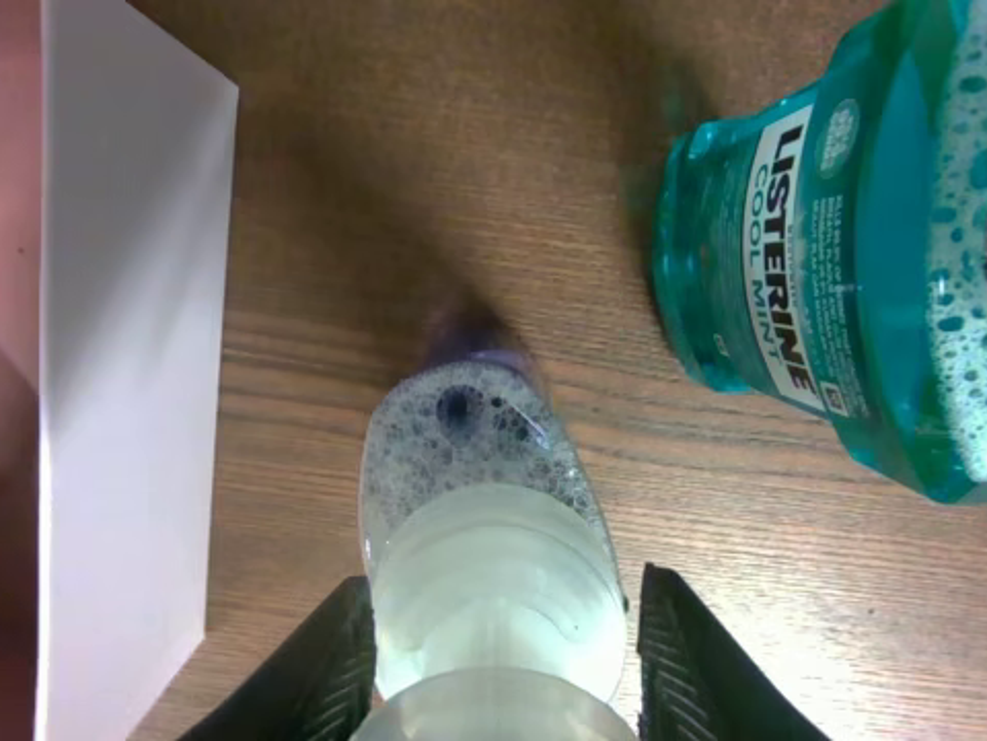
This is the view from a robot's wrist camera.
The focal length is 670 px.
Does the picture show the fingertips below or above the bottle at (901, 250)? Below.
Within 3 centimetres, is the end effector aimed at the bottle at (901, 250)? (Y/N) N
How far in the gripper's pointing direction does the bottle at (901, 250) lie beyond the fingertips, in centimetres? Roughly 1.6 centimetres.
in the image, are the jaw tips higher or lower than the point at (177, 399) Lower.
